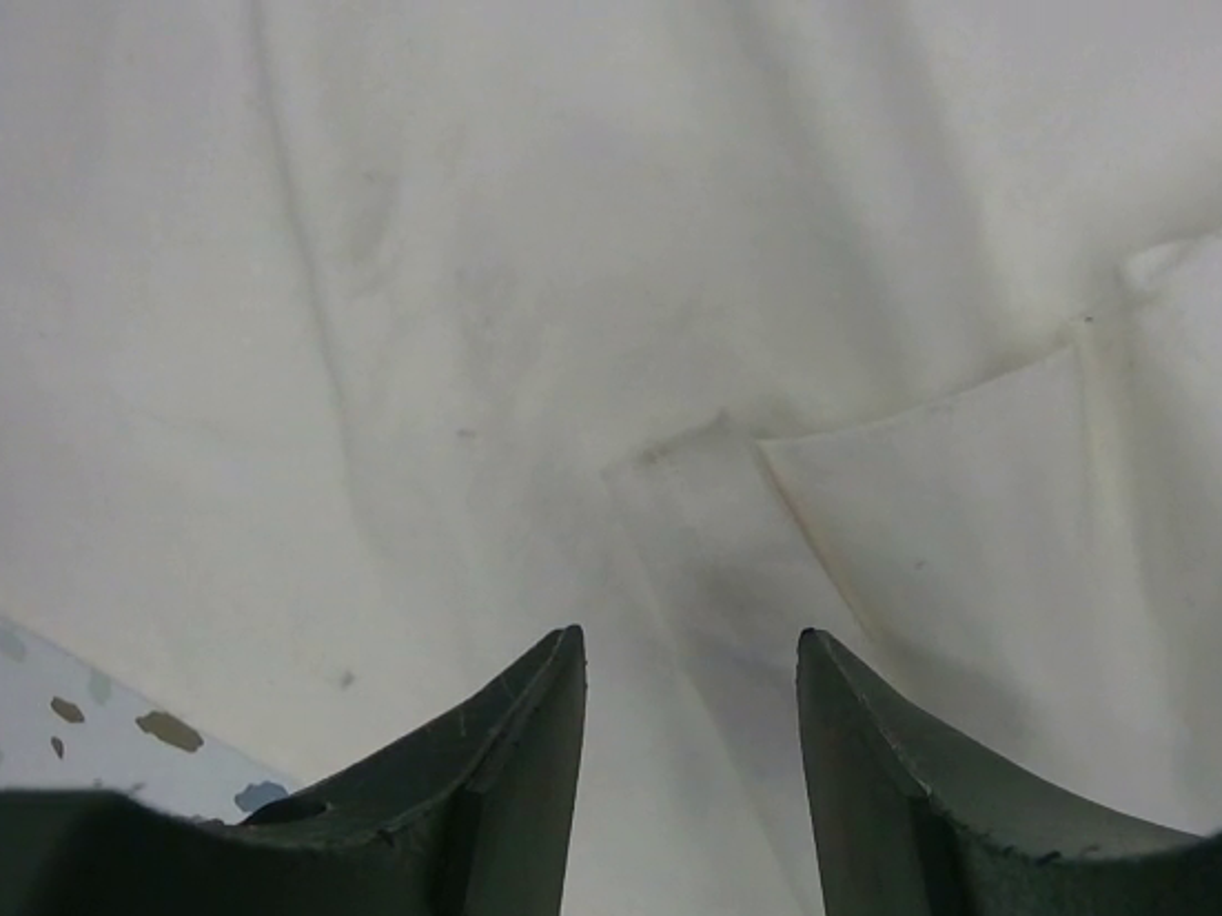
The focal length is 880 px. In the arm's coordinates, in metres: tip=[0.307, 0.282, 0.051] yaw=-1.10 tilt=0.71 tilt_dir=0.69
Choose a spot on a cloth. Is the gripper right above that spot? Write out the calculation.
Cloth: at (340, 278)
Spot straight below the gripper: (725, 595)
Gap right in the picture ≈ -0.083 m
Gap up in the picture ≈ 0.067 m
Picture right, in the arm's axes = (cos(yaw), sin(yaw)) = (cos(-1.10), sin(-1.10)) = (0.454, -0.891)
Picture up, in the arm's axes = (-sin(yaw), cos(yaw)) = (0.891, 0.454)
Move = gap right × picture right + gap up × picture up = -0.083 × (0.454, -0.891) + 0.067 × (0.891, 0.454) = (0.022, 0.104) m
Target = tip + move = (0.307, 0.282) + (0.022, 0.104) = (0.329, 0.386) m
Length of the move = √(0.022² + 0.104²) = 0.106 m
Lined up (within 0.02 m)? 0.106 ≥ 0.02, so no
